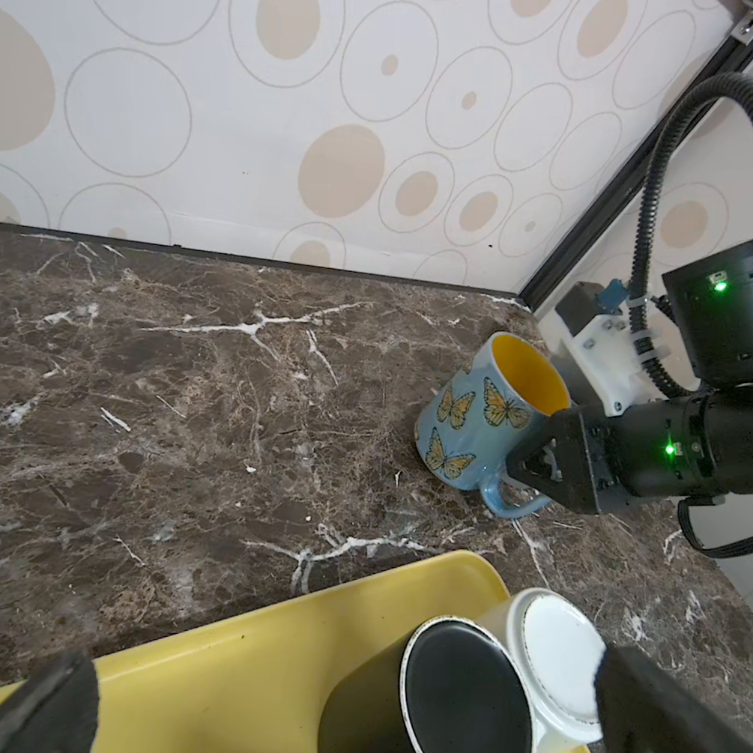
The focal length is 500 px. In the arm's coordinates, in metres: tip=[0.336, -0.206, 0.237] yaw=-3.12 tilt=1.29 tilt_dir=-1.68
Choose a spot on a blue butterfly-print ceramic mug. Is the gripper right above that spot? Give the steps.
Blue butterfly-print ceramic mug: at (484, 417)
Spot straight below the gripper: below the image
Error right in the image ≈ 0.182 m
Error up in the image ≈ 0.242 m
Image right, in the arm's axes = (cos(yaw), sin(yaw)) = (cos(-3.12), sin(-3.12)) = (-1.000, -0.022)
Image up, in the arm's axes = (-sin(yaw), cos(yaw)) = (0.022, -1.000)
Move = error right × image right + error up × image up = 0.182 × (-1.000, -0.022) + 0.242 × (0.022, -1.000) = (-0.177, -0.246) m
Target = tip + move = (0.336, -0.206) + (-0.177, -0.246) = (0.159, -0.452) m
Distance to move = √((-0.177)² + (-0.246)²) = 0.303 m
Lined up (within 0.02 m)? 0.303 ≥ 0.02, so no
